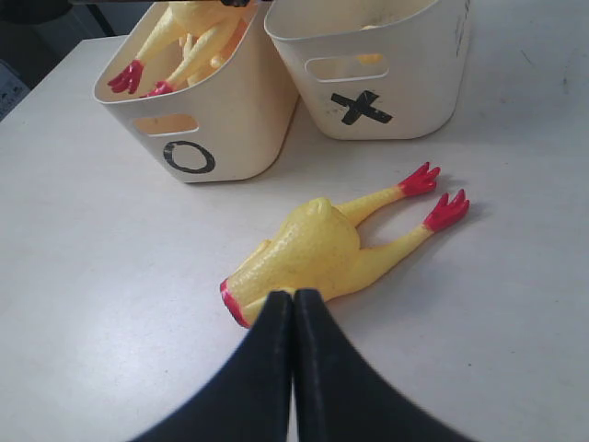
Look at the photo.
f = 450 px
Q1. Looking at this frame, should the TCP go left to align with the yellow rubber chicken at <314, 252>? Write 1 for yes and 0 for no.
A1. 0

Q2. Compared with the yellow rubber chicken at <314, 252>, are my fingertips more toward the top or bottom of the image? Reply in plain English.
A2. The fingertips are nearer the bottom of the image than the yellow rubber chicken at <314, 252>.

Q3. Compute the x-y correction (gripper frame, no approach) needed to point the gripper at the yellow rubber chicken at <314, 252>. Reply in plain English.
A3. The in-plane displacement from the gripper axis to the yellow rubber chicken at <314, 252> amounts to 0.8 inches to the right and 3.7 inches down.

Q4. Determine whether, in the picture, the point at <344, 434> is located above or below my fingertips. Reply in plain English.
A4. In the picture, the point at <344, 434> is below the fingertips.

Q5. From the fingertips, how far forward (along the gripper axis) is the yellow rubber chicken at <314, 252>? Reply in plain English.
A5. The yellow rubber chicken at <314, 252> is 9.0 inches ahead.

